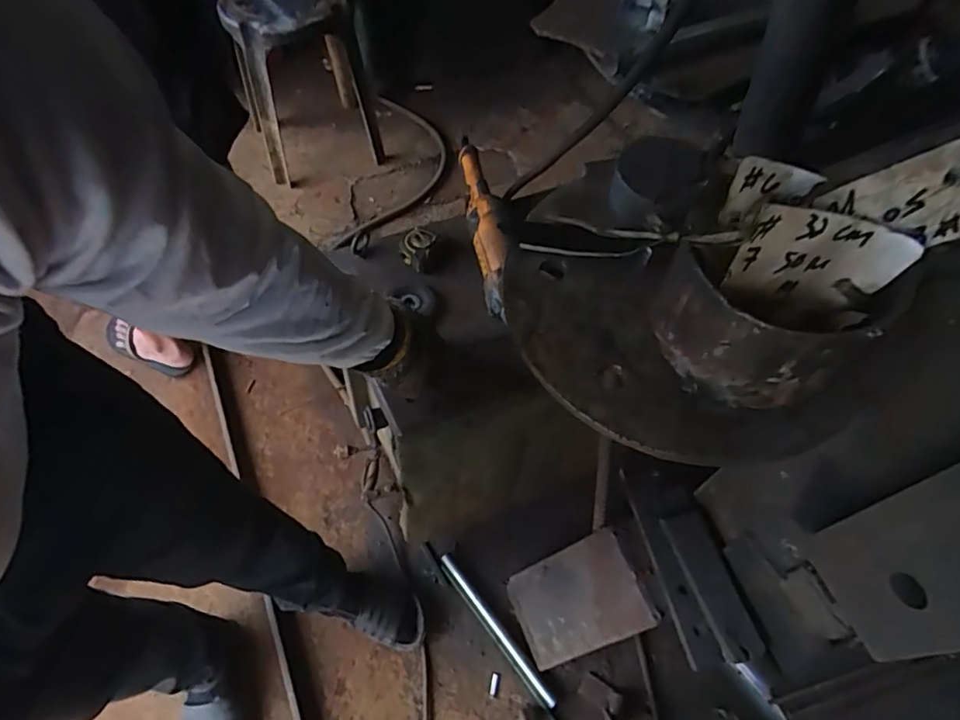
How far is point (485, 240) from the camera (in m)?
0.842
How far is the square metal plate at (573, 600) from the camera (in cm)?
95.4
